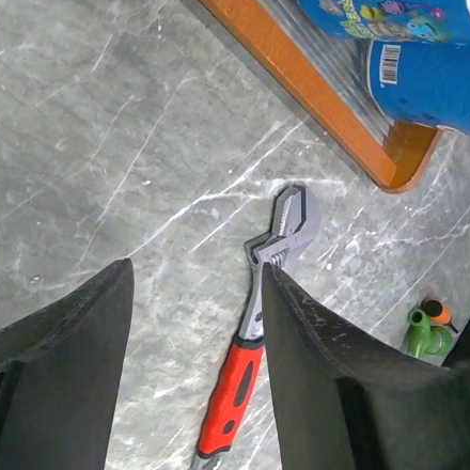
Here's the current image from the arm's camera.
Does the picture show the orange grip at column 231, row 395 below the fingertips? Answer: Yes
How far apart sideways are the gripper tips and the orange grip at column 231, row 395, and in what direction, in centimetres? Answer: 1.8 cm to the right
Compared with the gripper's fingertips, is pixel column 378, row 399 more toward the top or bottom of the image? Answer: Bottom
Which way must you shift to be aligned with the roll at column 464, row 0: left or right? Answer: Right
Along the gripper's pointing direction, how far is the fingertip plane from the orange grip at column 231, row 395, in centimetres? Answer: Around 3.9 cm
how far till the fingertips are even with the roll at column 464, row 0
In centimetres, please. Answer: Around 11.8 cm
